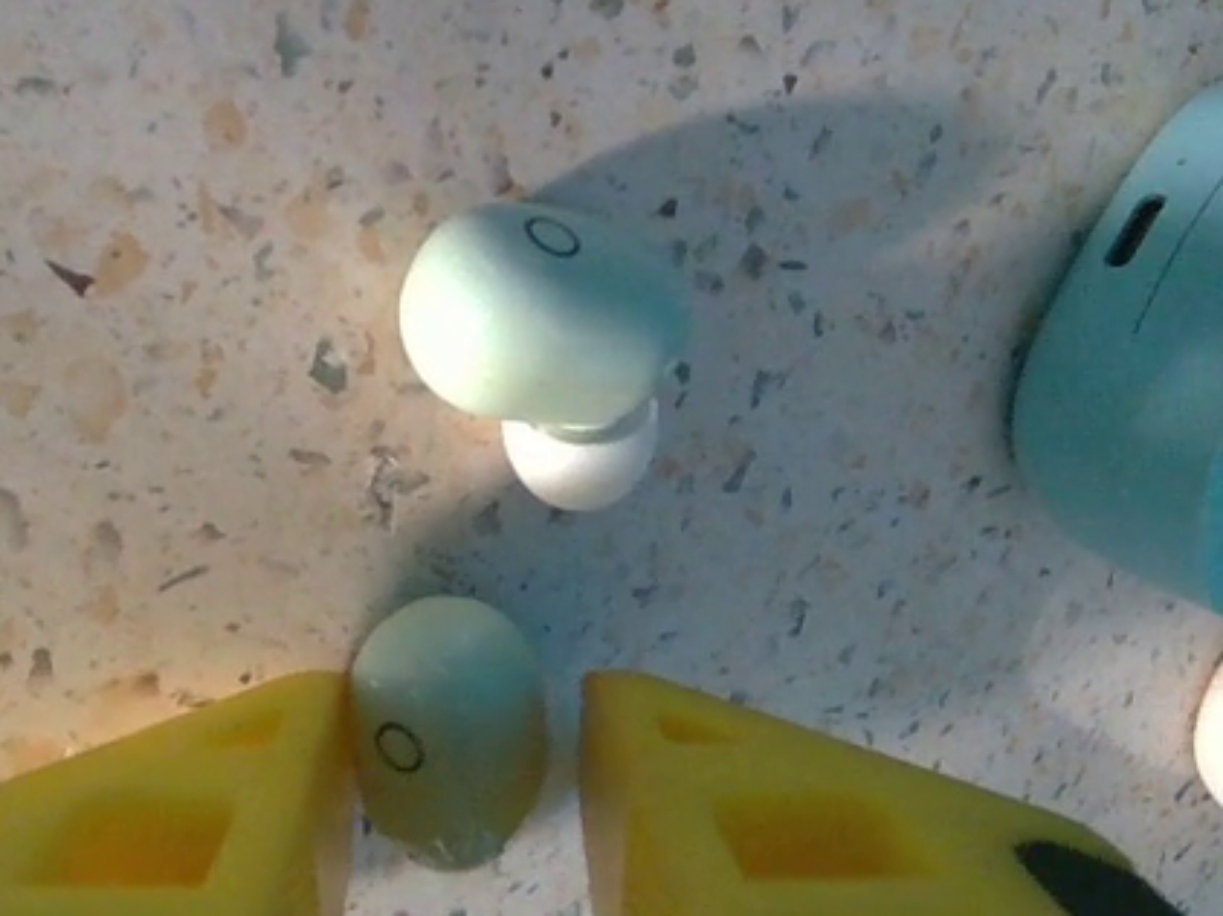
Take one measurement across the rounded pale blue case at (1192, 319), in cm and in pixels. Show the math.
Physical size ≈ 5.2 cm
Edge pixels: (1192, 100), (1192, 598)
Size in pixels = 598 - 100 = 498 px
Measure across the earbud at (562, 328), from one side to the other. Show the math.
Physical size ≈ 1.7 cm
Edge pixels: (476, 415), (642, 249)
Size in pixels = sqrt((642 - 476)^2 + (415 - 249)^2) = 235 px
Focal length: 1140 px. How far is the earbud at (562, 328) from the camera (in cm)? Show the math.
Distance = focal length * physical size / size in pixels = 1140 * 1.7 / 235 = 8.2 cm
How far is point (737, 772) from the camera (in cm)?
7.1
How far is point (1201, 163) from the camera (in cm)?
11.4
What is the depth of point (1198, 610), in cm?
16.4
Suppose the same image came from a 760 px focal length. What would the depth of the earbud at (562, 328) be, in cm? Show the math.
Distance = focal length * physical size / size in pixels = 760 * 1.7 / 235 = 5.5 cm
